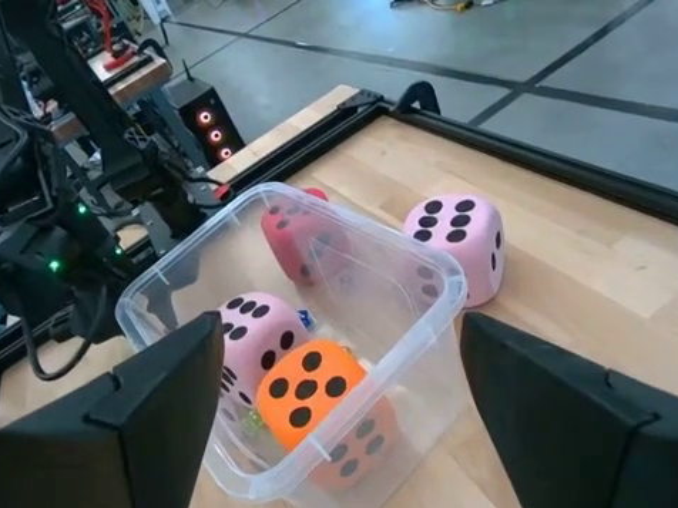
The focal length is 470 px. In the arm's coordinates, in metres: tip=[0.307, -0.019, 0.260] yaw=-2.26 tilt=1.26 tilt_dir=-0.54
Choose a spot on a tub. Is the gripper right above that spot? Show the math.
Tub: pixel (420, 335)
Spot straight below the gripper: below the image
Offset right in the image ~ 0.000 m
Offset up in the image ~ 0.099 m
Image right, in the arm's axes = (cos(yaw), sin(yaw)) = (cos(-2.26), sin(-2.26)) = (-0.636, -0.772)
Image up, in the arm's axes = (-sin(yaw), cos(yaw)) = (0.772, -0.636)
Move = offset right * image right + offset up * image up = 0.000 * (-0.636, -0.772) + 0.099 * (0.772, -0.636) = (0.076, -0.063) m
Goal = tip + move = (0.307, -0.019) + (0.076, -0.063) = (0.383, -0.082) m
Length of the move = sqrt(0.076**2 + (-0.063)**2) = 0.099 m
Lined up (within 0.02 m)? 0.099 >= 0.02, so no
